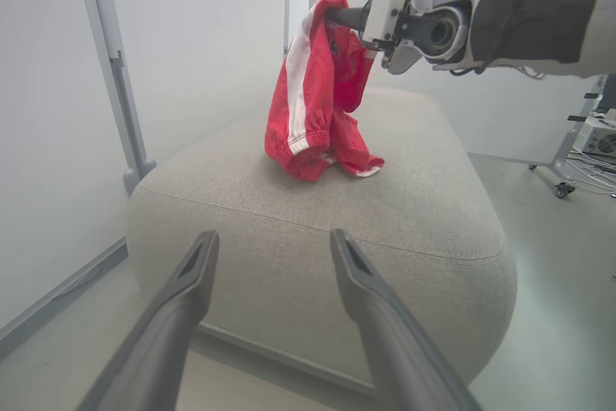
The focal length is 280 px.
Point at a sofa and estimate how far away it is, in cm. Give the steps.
Location: (427, 189)
Opposite edges: (127, 242), (505, 234)
Apparent size = sqrt((505 - 127)^2 + (242 - 234)^2) = 378 px
Real size: about 53.5 cm
Distance from the camera = focal length * real size / apparent size = 280 * 53.5 / 378 = 39.6 cm
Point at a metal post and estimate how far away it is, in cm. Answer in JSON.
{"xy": [113, 85], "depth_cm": 62.4}
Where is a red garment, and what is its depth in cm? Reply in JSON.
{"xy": [313, 113], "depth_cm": 29.3}
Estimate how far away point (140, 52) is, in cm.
66.6
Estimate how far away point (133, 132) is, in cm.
70.6
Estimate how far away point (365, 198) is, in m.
0.35
